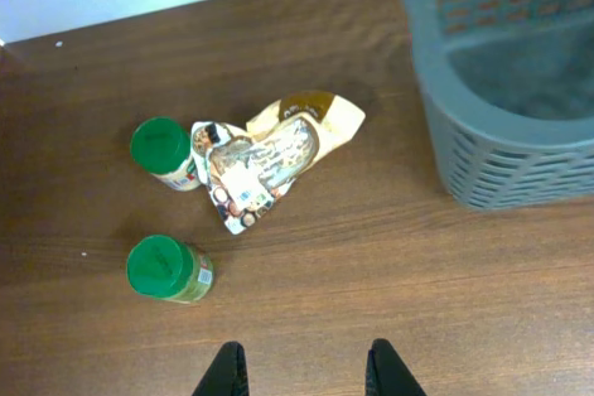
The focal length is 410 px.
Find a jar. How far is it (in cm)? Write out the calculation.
Position in the image: (162, 266)
Opposite edges: (128, 257), (213, 282)
Span in pixels = sqrt((213 - 128)^2 + (282 - 257)^2) = 89 px
Actual span ≈ 9.9 cm
Depth = focal length * actual span / span in pixels = 410 * 9.9 / 89 = 45.6 cm
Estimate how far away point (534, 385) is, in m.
0.420
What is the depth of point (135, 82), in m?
0.619
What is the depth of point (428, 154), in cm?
51.0
